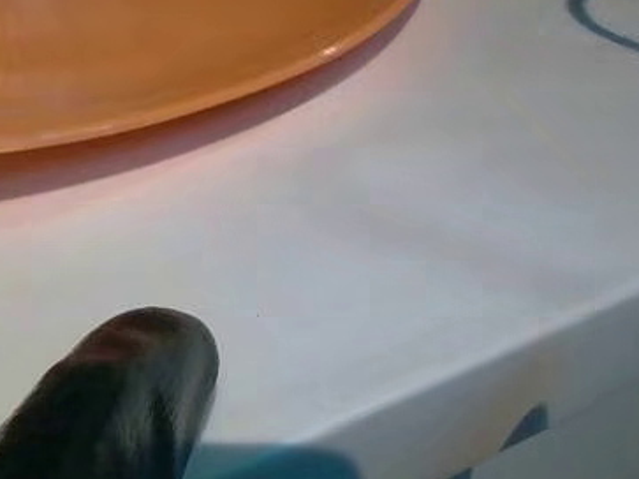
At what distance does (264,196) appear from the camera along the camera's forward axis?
15.9cm

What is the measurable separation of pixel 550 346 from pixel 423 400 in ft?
0.091

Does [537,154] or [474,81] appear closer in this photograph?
[537,154]

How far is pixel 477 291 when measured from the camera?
13.4 centimetres

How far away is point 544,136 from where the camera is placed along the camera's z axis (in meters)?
0.175

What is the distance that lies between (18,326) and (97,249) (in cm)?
2.3

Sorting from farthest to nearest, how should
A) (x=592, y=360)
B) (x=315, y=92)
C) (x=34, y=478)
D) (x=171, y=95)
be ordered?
(x=315, y=92), (x=171, y=95), (x=592, y=360), (x=34, y=478)

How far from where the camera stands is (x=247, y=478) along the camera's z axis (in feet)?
0.347

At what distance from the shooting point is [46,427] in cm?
6.8

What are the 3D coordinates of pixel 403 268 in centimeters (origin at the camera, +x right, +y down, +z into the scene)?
(1.7, 0.6, 13.9)

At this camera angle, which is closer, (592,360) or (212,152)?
(592,360)

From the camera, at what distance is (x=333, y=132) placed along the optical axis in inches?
7.02

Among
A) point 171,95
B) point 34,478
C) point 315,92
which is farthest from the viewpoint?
point 315,92

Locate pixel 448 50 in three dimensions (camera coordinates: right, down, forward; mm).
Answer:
(38, -56, 213)

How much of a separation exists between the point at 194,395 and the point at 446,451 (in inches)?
2.18

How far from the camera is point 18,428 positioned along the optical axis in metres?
0.069

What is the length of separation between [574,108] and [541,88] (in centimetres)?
1.3

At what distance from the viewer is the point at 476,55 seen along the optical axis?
210 mm

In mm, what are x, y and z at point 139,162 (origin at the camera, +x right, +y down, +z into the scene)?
(-41, -17, 169)

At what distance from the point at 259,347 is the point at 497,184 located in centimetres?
7.0

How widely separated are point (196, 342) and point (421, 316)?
0.153 feet

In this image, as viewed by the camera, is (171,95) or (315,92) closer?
(171,95)

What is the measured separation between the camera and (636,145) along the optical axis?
0.563 feet
